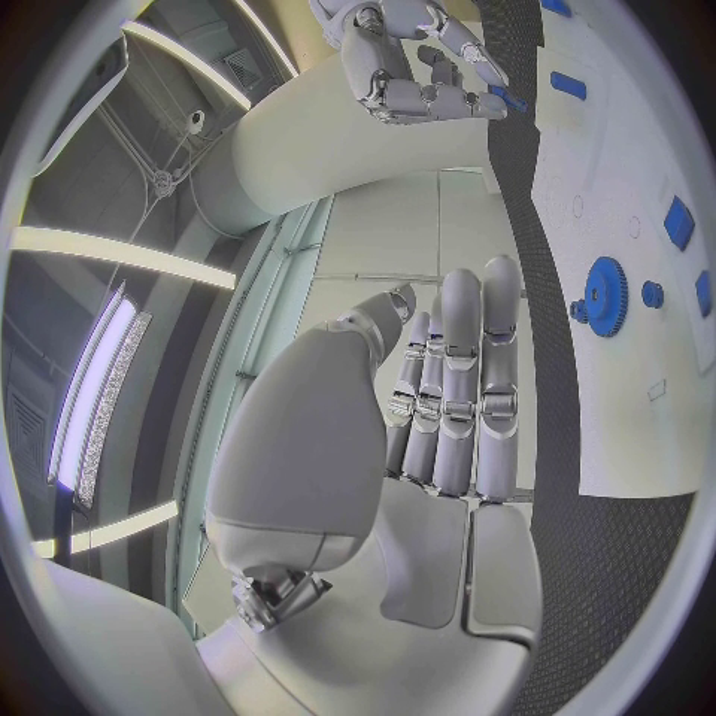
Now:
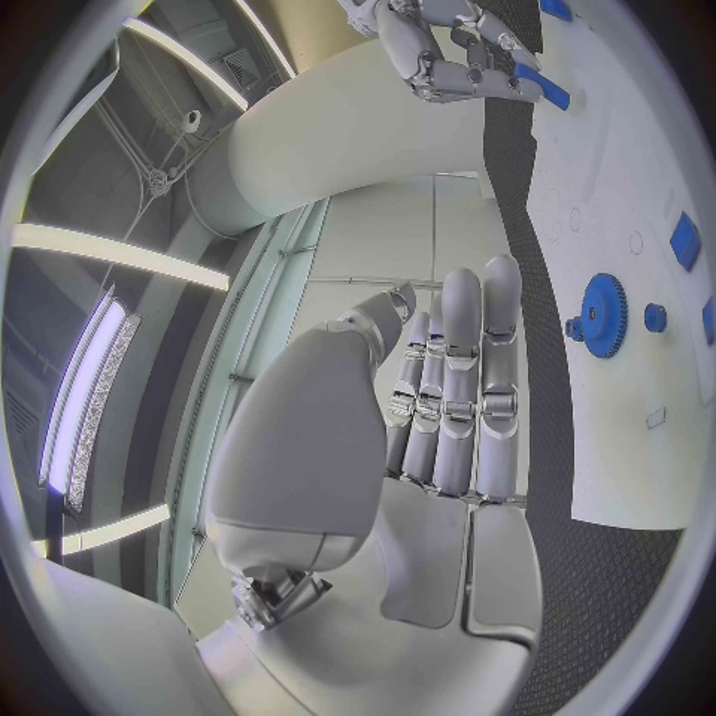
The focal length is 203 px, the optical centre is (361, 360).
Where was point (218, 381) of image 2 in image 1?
[225, 378]
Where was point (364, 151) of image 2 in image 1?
[369, 148]
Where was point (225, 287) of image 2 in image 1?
[232, 285]
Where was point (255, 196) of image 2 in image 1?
[260, 194]
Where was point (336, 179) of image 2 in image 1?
[341, 176]
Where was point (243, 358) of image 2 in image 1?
[250, 356]
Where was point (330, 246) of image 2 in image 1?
[335, 243]
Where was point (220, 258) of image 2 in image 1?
[225, 257]
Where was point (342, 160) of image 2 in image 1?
[347, 157]
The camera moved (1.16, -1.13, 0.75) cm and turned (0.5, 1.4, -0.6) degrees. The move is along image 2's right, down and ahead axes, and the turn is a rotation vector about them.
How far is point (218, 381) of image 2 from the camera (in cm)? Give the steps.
Same point in image 1: (225, 378)
Lens distortion: too large to triangulate
Depth by eye ≈ 159.3 cm
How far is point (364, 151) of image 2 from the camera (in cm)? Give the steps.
Same point in image 1: (369, 148)
Lens distortion: small
Without the rotation = (369, 148) rotated by (-0.5, -1.4, 0.6) degrees = (366, 152)
Parallax in x = 366 − 364 = 2 px, too small to triangulate
Depth by eye ≈ 86.4 cm
